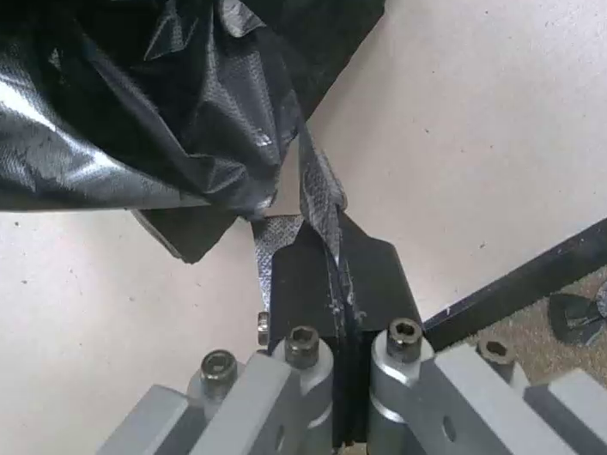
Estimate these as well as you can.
Can you tell me which is farther away, the spot at (x=575, y=252) or the spot at (x=514, y=151)?
(1) the spot at (x=575, y=252) (2) the spot at (x=514, y=151)

1

Quick one: the spot at (x=367, y=123) nearer the lens than the spot at (x=129, y=329)?
(1) No (2) Yes

2

quick check: the spot at (x=61, y=416) or the spot at (x=525, y=311) closer to cam?
(1) the spot at (x=525, y=311) (2) the spot at (x=61, y=416)

1

Checking: how far is the spot at (x=556, y=160) from my camera right now?
(1) 22.6 centimeters (2) 42.4 centimeters

2

If you stretched a string from the spot at (x=525, y=311) straight to the spot at (x=61, y=416), how long would it be?
(1) 68.2 centimeters (2) 12.7 centimeters (3) 39.0 centimeters (4) 22.3 centimeters

1

